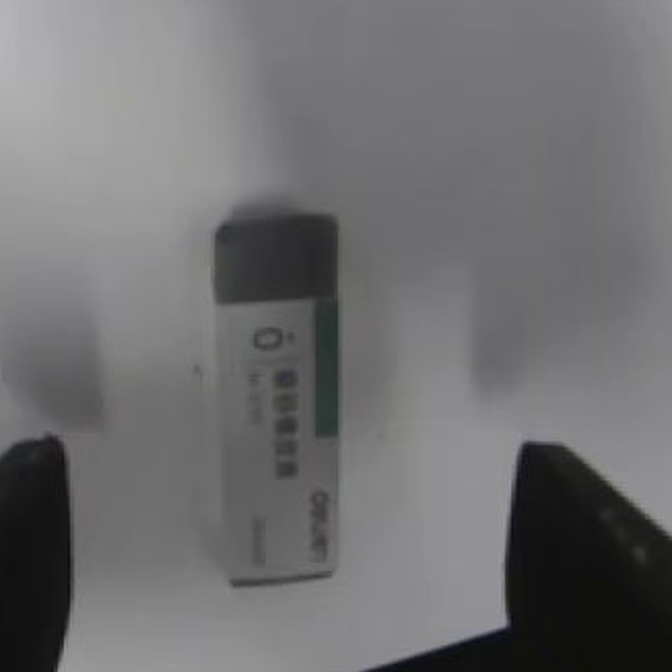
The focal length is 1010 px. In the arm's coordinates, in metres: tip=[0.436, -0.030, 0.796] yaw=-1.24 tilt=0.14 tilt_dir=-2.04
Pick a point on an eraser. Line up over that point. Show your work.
Eraser: pixel (277, 394)
Going straight down, the gripper lands at: (274, 454)
Offset right in the image ~ 0.001 m
Offset up in the image ~ 0.009 m
Image right, in the arm's axes = (cos(yaw), sin(yaw)) = (cos(-1.24), sin(-1.24)) = (0.325, -0.946)
Image up, in the arm's axes = (-sin(yaw), cos(yaw)) = (0.946, 0.325)
Move = offset right * image right + offset up * image up = 0.001 * (0.325, -0.946) + 0.009 * (0.946, 0.325) = (0.009, 0.002) m
Target = tip + move = (0.436, -0.030) + (0.009, 0.002) = (0.445, -0.028) m
Length of the move = sqrt(0.009**2 + 0.002**2) = 0.009 m
Lined up before moving (within 0.02 m)? 0.009 < 0.02, so yes
